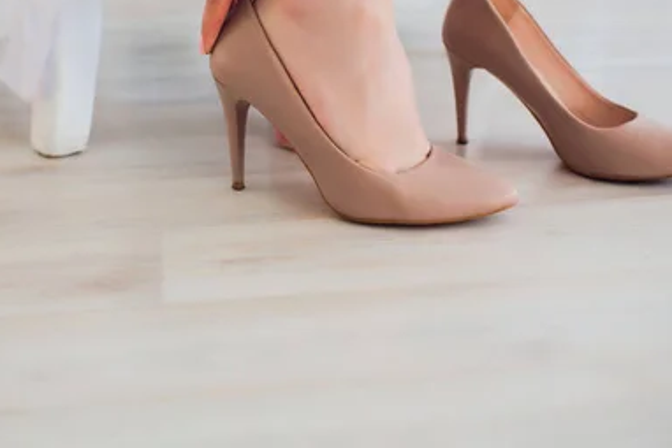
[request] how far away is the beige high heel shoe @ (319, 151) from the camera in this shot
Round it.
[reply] Approximately 94 cm.
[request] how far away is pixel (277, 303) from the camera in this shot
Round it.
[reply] Approximately 83 cm.
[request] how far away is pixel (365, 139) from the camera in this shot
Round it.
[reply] Approximately 93 cm.
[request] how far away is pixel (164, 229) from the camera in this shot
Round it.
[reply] Approximately 93 cm.
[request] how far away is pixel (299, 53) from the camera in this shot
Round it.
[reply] Approximately 94 cm.
